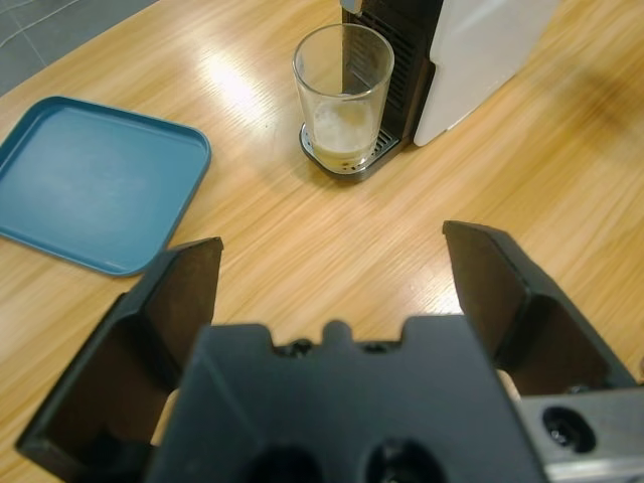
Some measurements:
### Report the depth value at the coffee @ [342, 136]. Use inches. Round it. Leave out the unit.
9

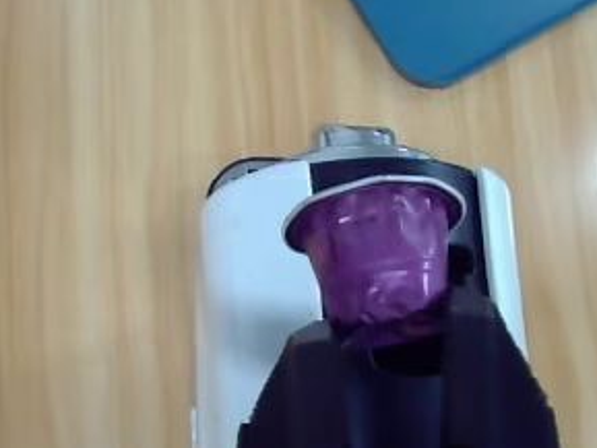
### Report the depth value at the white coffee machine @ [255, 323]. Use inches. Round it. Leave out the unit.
7

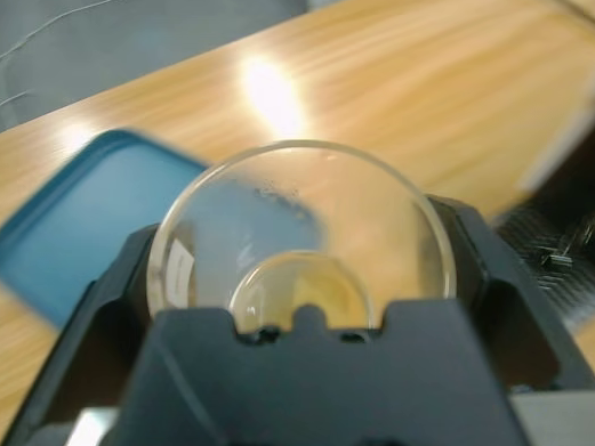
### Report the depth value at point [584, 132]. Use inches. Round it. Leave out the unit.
7

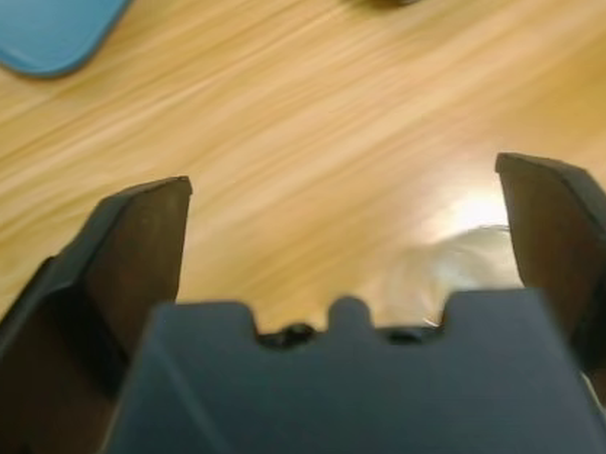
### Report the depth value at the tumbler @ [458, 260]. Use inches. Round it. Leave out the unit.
11

